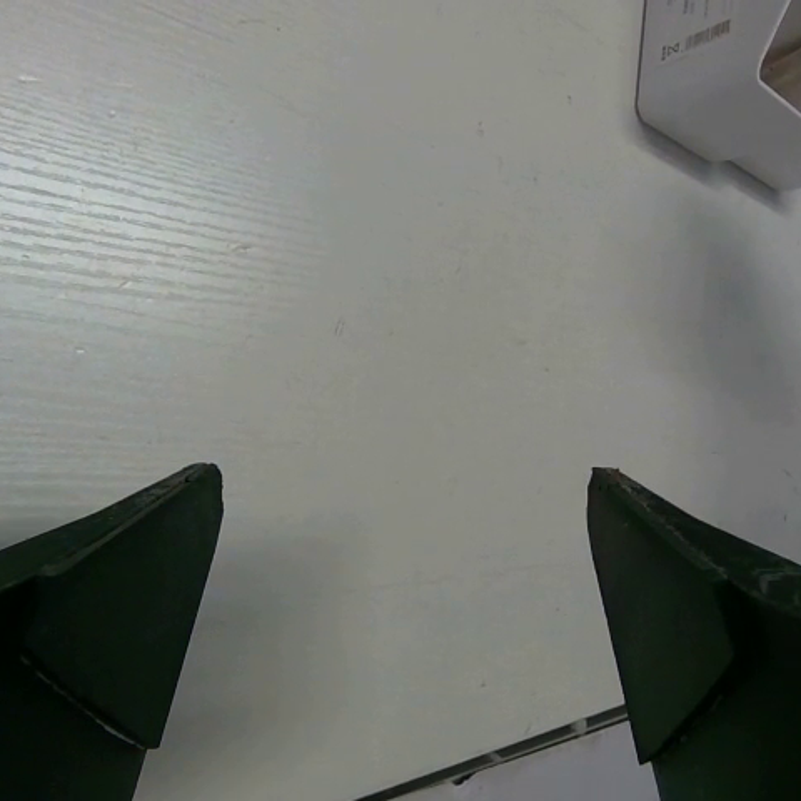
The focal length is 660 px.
estimated depth of the label at pixel (680, 40) (centimetres):
35.7
the label at pixel (680, 40) side-to-side offset (centimetres; positive means left):
-14.4
